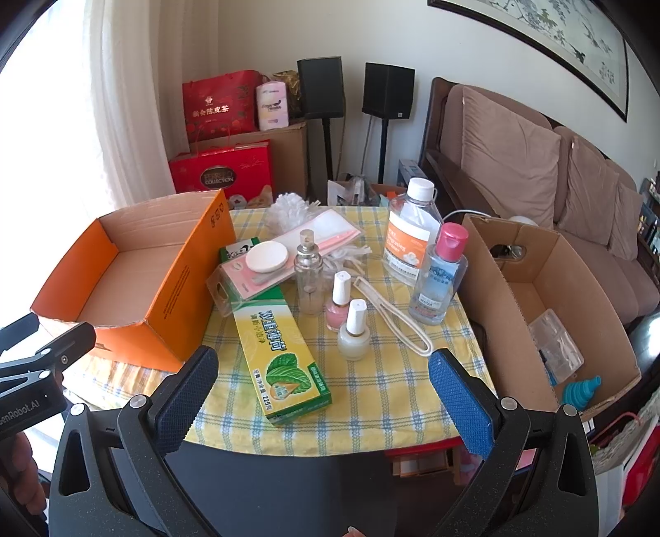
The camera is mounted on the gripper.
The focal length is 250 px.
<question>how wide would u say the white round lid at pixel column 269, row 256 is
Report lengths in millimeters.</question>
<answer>47</answer>
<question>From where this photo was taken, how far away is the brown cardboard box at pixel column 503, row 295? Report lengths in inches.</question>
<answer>9.6</answer>
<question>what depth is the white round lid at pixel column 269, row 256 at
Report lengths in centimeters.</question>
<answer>27.6</answer>
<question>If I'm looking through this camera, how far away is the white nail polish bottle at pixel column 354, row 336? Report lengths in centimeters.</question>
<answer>22.5</answer>
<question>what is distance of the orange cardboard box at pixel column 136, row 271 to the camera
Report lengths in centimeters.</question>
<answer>35.1</answer>
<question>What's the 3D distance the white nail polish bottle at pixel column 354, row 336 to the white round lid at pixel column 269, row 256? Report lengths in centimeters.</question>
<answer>12.7</answer>
